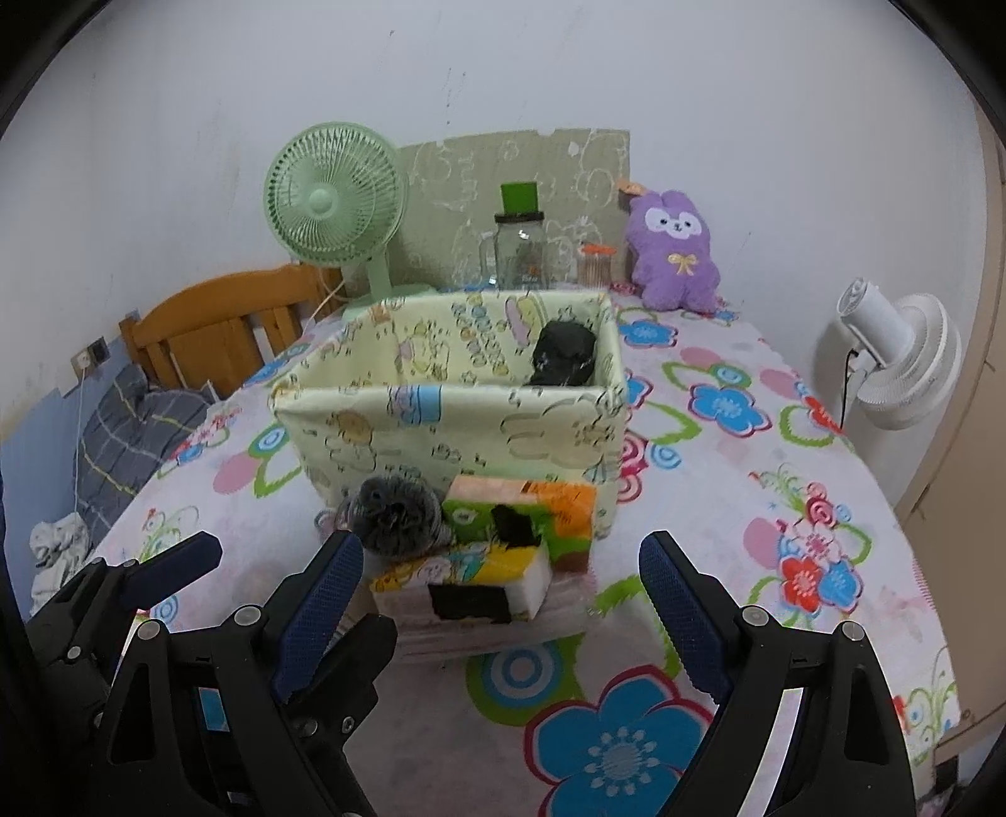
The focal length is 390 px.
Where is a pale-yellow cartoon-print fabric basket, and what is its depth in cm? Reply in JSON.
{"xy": [451, 433], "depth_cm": 18.7}
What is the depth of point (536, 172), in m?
0.55
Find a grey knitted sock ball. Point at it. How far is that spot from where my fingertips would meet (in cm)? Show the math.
Where the fingertips would meet: pixel (503, 537), depth ≈ 12.9 cm
Grey knitted sock ball: pixel (395, 515), depth ≈ 16.0 cm
Forward = object depth - fingertip depth = 16.0 - 12.9 = 3.1 cm
Right of the fingertips ≈ -4.6 cm
Down from the fingertips ≈ 0.0 cm
Straight-line distance = sqrt(forward^2 + right^2 + down^2) = sqrt(3.1^2 + (-4.6)^2 + 0.0^2) = 5.5 cm
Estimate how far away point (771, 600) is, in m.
0.16
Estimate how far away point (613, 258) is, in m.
0.61
